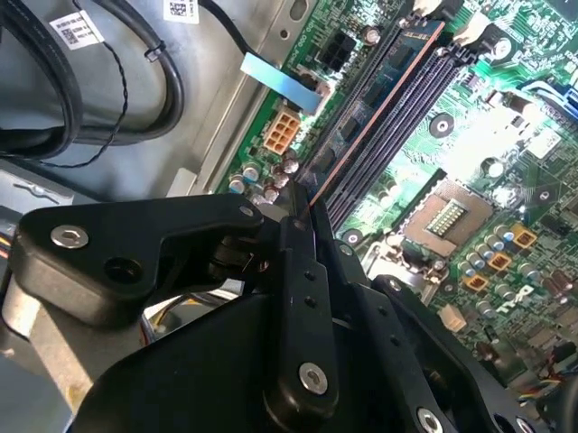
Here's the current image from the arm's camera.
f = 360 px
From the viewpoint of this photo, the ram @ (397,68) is 0.142 m away.
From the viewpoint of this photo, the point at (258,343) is 0.074 m away.
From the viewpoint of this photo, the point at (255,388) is 0.064 m away.
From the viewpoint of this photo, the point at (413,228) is 0.199 m away.
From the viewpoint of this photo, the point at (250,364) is 0.068 m away.
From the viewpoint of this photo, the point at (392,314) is 0.093 m away.
